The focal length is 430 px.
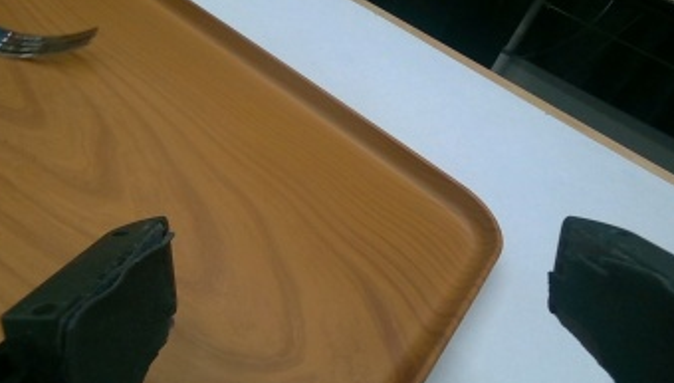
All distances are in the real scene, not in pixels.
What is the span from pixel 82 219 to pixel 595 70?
1.86 meters

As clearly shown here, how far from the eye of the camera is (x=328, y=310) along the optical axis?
0.16 m

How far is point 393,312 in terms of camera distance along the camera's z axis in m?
0.17

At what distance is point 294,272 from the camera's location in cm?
16.4

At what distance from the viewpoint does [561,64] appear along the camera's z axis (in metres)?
1.65

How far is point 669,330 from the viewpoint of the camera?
0.07m

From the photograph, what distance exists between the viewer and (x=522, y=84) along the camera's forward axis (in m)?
1.67

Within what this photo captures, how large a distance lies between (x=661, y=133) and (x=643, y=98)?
14.2cm

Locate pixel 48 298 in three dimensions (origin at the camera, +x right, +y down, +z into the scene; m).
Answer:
(-0.043, 0.016, 0.062)

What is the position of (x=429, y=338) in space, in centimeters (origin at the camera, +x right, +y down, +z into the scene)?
(3.4, 5.5, 16.0)

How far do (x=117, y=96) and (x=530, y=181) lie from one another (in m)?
0.26

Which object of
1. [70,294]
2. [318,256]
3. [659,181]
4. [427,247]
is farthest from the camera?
[659,181]

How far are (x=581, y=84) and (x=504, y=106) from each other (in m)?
1.52

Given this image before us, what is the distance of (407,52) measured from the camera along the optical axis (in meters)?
0.41

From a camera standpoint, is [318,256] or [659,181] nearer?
[318,256]

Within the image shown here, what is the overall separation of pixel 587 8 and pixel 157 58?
1.70 m

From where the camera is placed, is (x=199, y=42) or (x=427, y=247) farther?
(x=199, y=42)

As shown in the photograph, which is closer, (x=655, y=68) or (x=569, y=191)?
(x=569, y=191)

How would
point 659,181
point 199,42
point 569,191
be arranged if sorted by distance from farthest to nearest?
point 659,181 → point 569,191 → point 199,42

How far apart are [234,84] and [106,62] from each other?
6.8cm

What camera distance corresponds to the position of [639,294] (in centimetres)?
7.1

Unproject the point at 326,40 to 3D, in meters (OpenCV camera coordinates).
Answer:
(-0.009, -0.126, 0.364)

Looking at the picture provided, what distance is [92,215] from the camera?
153mm
